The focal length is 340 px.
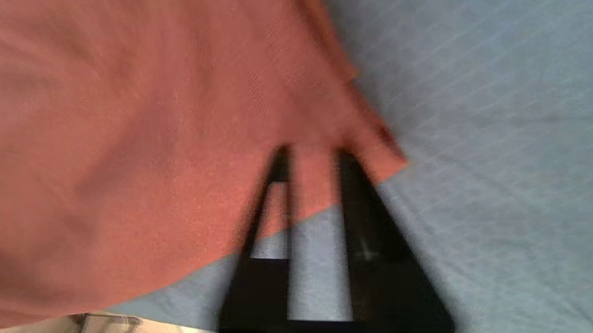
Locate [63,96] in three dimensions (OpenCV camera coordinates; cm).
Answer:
(-11.6, -3.5, 16.1)

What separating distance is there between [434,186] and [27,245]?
0.277 metres

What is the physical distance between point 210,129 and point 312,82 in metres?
0.052

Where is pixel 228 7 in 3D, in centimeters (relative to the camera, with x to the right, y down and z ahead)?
(-2.6, -6.1, 12.6)

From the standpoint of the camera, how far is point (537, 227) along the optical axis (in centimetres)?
15.8

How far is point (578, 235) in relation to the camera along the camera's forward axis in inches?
6.13

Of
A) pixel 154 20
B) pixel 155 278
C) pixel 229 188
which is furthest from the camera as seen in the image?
pixel 155 278

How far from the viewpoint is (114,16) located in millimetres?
138

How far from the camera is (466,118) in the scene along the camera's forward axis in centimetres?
14.0

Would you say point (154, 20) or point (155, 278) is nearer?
point (154, 20)

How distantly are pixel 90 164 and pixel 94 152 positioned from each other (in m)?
0.010

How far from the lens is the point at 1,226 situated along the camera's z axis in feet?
0.757

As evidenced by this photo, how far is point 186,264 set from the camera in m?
0.212

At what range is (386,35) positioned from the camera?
131 mm

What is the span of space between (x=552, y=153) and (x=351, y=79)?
0.087 m

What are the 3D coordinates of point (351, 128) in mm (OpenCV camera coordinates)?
(23, -16, 144)

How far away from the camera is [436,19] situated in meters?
0.124

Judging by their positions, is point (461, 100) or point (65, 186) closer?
point (461, 100)

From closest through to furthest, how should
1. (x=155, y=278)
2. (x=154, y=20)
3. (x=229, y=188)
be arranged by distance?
(x=154, y=20)
(x=229, y=188)
(x=155, y=278)

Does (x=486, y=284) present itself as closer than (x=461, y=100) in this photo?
No

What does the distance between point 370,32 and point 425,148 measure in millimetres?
55

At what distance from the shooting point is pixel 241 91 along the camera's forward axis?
144mm
